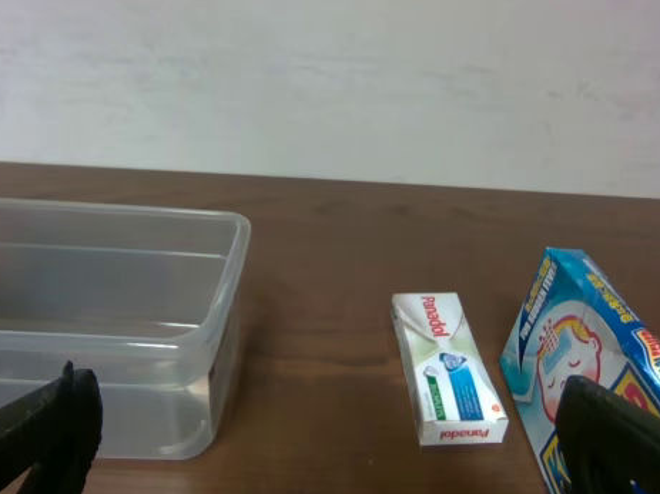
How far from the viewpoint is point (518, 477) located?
26.7 cm

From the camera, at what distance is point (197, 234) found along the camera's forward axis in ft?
1.028

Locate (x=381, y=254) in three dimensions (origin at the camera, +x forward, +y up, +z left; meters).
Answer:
(0.466, -0.007, -0.052)

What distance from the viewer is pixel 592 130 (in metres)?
0.580

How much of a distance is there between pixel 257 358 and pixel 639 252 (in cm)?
42.7

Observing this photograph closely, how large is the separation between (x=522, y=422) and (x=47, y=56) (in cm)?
61.7

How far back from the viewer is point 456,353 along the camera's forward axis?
30.8cm

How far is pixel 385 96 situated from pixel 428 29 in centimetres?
8.7

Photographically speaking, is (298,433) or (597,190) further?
(597,190)

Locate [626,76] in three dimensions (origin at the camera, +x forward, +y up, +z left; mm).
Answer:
(544, 204, -353)

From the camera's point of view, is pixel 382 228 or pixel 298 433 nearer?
pixel 298 433

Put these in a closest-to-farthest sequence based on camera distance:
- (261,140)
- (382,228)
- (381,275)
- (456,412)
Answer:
(456,412) < (381,275) < (382,228) < (261,140)

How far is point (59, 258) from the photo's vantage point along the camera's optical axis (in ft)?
1.074

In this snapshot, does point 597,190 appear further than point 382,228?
Yes

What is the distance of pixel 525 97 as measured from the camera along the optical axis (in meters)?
0.559

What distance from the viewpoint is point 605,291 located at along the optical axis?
0.252 meters

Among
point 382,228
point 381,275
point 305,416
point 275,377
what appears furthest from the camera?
point 382,228

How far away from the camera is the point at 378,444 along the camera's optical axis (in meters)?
0.281

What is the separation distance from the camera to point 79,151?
60.0cm

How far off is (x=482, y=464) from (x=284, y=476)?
116 millimetres

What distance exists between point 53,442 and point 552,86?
0.612 metres

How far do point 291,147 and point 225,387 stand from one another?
36.8 cm

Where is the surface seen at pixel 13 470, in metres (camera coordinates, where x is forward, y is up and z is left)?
(0.070, -0.034, 0.048)
